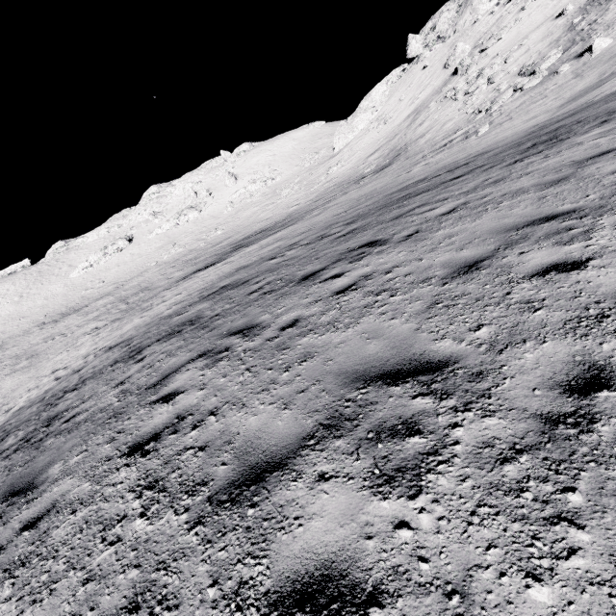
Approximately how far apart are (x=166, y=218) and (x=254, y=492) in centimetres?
7225

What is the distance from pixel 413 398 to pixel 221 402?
8.35 feet

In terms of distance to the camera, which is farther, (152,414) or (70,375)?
(70,375)

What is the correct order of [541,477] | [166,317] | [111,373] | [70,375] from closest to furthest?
[541,477] < [111,373] < [166,317] < [70,375]

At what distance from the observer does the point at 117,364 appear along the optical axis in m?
9.57

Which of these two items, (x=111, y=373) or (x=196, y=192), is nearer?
(x=111, y=373)

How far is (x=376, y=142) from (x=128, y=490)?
153ft

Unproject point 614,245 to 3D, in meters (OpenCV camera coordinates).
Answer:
(3.63, -0.74, 3.65)

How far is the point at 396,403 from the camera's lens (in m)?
2.80

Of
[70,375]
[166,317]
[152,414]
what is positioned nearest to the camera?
[152,414]

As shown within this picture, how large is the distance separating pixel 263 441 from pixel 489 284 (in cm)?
337

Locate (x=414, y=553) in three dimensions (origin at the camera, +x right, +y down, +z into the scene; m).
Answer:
(0.60, 1.39, 1.74)

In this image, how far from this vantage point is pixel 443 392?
106 inches

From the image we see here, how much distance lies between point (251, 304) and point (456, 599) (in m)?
7.17

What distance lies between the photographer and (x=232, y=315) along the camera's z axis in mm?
8078

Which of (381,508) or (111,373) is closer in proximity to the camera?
(381,508)

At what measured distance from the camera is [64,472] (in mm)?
4426

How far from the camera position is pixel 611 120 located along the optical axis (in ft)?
31.4

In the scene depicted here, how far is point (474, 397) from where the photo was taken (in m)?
2.52

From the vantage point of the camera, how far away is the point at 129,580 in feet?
7.74

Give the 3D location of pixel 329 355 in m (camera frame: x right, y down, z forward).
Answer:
(0.29, 0.63, 4.05)

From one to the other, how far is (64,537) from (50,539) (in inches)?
9.5

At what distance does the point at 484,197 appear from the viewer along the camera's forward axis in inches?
309
